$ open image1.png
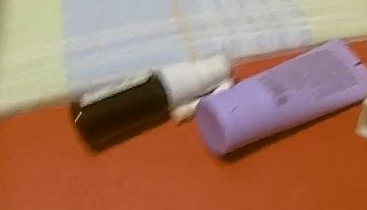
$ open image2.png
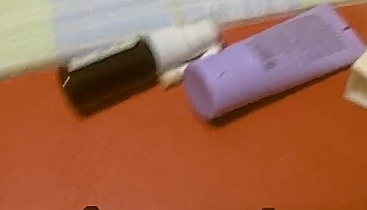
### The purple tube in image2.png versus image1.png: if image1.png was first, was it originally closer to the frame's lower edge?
Yes.

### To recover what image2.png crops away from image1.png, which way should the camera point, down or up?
Up.

